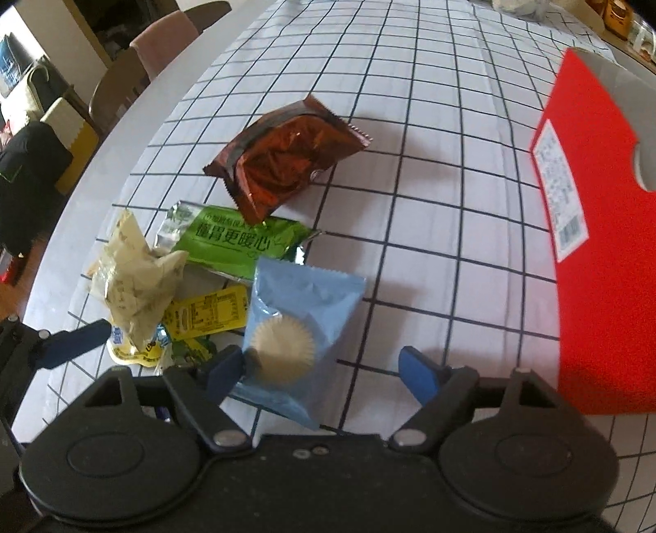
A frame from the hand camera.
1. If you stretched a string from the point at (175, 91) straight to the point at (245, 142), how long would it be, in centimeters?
around 25.8 centimeters
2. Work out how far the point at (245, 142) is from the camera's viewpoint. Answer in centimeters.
around 17.3 centimeters
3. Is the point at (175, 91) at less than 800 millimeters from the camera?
yes
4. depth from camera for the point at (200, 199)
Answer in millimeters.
around 227 millimeters
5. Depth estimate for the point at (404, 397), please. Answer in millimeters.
around 154 millimeters
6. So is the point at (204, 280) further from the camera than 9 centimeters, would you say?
yes
